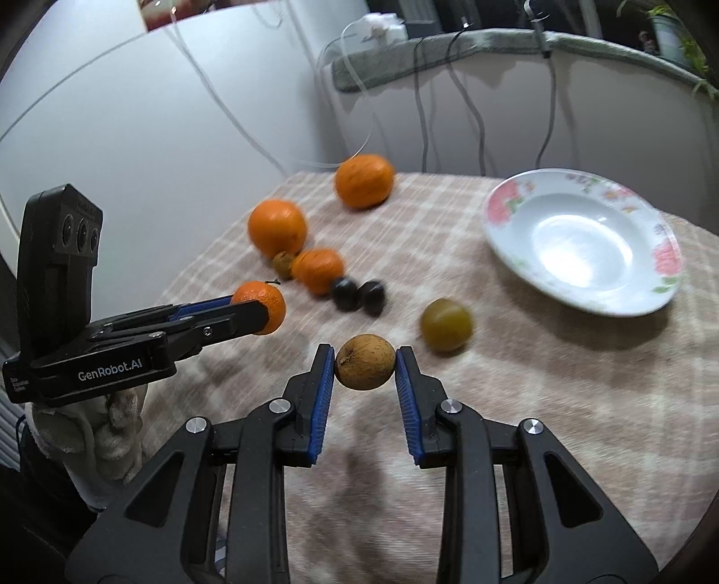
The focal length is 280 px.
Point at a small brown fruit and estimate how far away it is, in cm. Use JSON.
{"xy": [365, 360], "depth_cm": 10.8}
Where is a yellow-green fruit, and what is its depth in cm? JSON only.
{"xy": [445, 323], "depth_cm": 15.0}
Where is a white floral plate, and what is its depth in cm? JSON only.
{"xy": [580, 236], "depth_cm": 17.8}
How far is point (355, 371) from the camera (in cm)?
10.8
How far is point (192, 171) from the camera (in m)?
0.342
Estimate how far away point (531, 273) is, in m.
0.143
